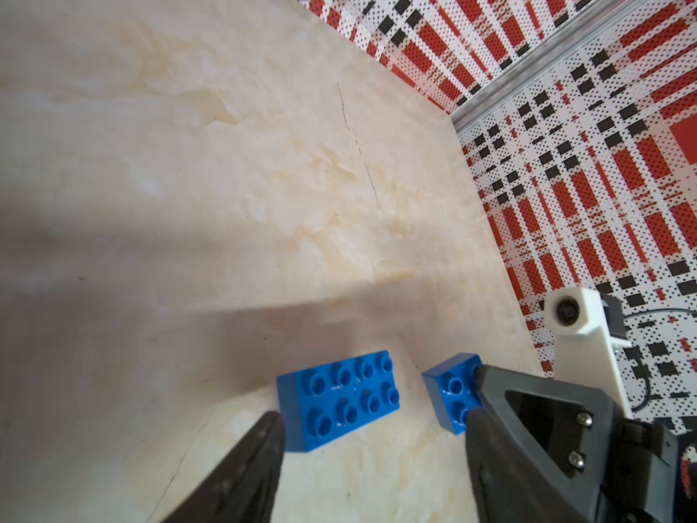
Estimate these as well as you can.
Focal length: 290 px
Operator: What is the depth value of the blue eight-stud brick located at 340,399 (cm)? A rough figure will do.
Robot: 15 cm.
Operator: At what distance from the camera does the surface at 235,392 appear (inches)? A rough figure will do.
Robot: 7 in.
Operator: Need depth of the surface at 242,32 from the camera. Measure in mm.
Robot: 274 mm.
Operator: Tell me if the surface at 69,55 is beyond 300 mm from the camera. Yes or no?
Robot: No.
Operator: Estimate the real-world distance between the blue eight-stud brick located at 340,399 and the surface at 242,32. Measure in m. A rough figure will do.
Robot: 0.30 m.
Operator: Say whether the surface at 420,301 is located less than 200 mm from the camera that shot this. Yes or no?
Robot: No.
